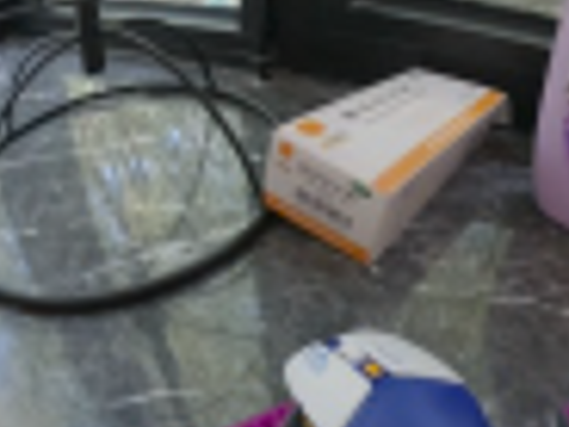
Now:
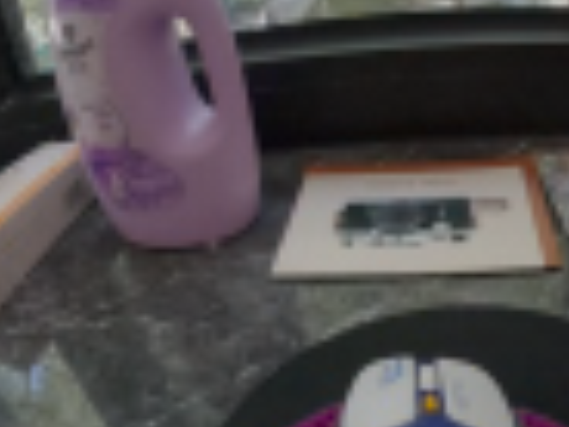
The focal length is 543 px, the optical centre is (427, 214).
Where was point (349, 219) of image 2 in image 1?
out of view
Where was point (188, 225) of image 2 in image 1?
out of view
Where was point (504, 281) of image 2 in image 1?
out of view
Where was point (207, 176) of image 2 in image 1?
out of view
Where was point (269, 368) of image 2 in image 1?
out of view
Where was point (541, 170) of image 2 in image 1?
out of view
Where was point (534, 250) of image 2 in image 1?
out of view
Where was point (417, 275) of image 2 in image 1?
out of view
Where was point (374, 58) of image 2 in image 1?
out of view
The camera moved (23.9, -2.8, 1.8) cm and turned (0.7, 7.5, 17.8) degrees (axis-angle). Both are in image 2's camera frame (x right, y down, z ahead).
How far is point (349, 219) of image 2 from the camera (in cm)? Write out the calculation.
Match in image 1: out of view, so can't triangulate
Depth by eye ~ 33.5 cm
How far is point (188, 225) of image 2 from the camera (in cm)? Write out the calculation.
Match in image 1: out of view, so can't triangulate
Depth by eye ~ 31.1 cm
